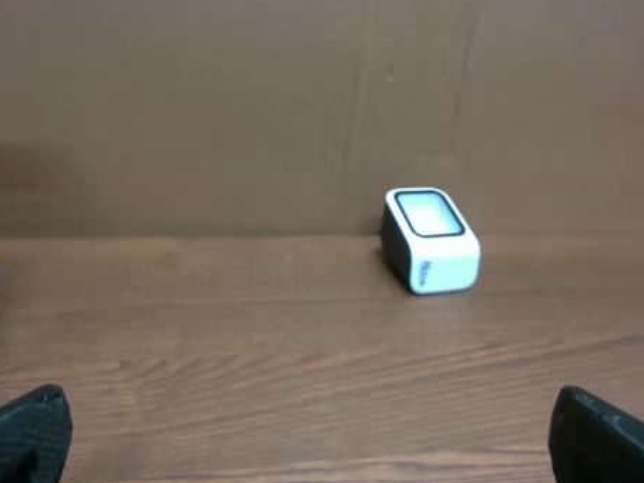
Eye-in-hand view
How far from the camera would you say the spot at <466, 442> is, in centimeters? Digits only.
35.7
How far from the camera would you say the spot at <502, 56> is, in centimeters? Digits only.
60.7
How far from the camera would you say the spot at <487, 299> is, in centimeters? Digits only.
54.6
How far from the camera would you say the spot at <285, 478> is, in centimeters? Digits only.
31.5
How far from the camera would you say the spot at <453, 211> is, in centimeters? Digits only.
57.7
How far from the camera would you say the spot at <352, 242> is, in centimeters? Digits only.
65.1
